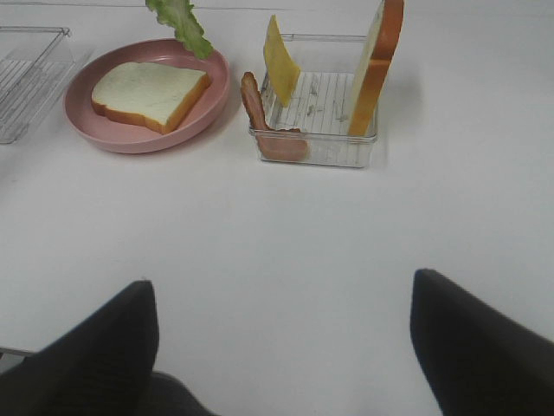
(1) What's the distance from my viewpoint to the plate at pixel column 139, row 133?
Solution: 51.7 centimetres
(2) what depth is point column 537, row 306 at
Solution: 35.6 centimetres
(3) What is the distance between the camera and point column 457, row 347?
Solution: 9.4 centimetres
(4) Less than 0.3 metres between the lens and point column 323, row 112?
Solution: no
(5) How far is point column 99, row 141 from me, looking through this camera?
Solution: 48.4 centimetres
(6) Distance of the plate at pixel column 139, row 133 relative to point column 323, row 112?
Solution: 22.2 centimetres
